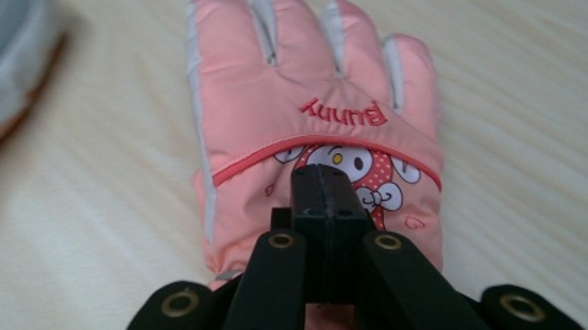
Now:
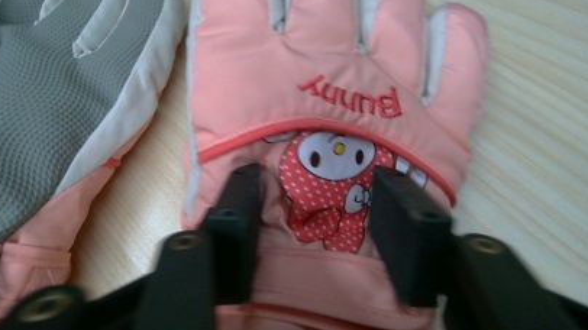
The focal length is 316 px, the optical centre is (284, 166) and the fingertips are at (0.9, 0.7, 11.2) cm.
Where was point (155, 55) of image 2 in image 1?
[20, 58]
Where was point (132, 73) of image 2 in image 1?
out of view
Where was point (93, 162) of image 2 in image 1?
out of view
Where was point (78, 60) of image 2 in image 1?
out of view
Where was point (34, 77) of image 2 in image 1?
out of view
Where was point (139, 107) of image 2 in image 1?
[0, 105]
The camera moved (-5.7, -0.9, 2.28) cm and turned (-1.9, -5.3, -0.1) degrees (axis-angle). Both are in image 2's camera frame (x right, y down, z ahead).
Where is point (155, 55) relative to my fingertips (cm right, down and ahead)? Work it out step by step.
Same point in image 1: (20, 58)
Lens distortion: small
With the camera's turn undone = (20, 58) rotated by (1.9, 5.3, 0.1) degrees = (64, 54)
Parallax in x = 64 - 155 = -91 px
Pixels from centre = 64 - 284 = -220 px
Depth = (focal length * move right - pixels from centre * move ahead) / parallax = (316 * (-5.7) - (-220) * 2.28) / (-91) = (-1801.2 - (-501.6)) / (-91) = -1299.6 / (-91) = 14.3 cm
Right of the camera = (x - centre x) * depth / focal length = (155 - 284) * 14.3 / 316 = -5.8 cm
Down from the camera = (y - centre y) * depth / focal length = (55 - 166) * 14.3 / 316 = -5.0 cm
Offset = (right, down, depth) - fingertips = (-5.8, -5.0, 14.3) - (0.9, 0.7, 11.2) = (-6.7, -5.7, 3.1) cm
Between the fingers? no
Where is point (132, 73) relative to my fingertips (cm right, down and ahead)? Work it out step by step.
Same point in image 1: out of view, so can't triangulate
Depth by eye ≈ 13.1 cm
Right of the camera = (x - centre x) * depth / focal length = (132 - 284) * 13.1 / 316 = -6.3 cm
Down from the camera = (y - centre y) * depth / focal length = (73 - 166) * 13.1 / 316 = -3.9 cm
Offset = (right, down, depth) - fingertips = (-6.3, -3.9, 13.1) - (0.9, 0.7, 11.2) = (-7.2, -4.6, 1.9) cm
Between the fingers? no
